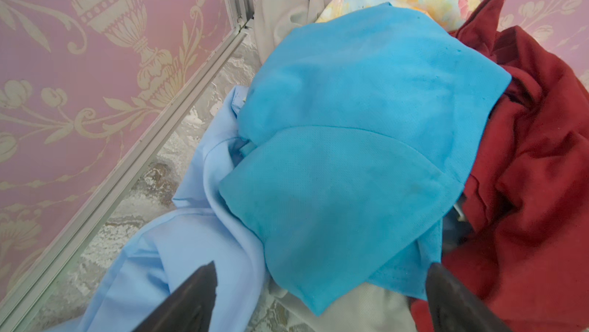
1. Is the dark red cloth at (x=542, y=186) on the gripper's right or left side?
right
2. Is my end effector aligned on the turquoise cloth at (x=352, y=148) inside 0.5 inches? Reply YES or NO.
NO
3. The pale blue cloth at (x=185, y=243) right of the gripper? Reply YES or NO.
NO
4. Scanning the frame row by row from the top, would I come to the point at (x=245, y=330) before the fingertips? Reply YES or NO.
NO
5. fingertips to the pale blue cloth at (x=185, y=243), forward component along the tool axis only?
approximately 0.072 meters
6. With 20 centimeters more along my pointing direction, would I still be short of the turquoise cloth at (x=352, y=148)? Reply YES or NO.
NO
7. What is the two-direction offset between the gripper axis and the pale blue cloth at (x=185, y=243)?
0.101 meters left; 0.064 meters down
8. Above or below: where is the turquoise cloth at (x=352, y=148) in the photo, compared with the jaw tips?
above
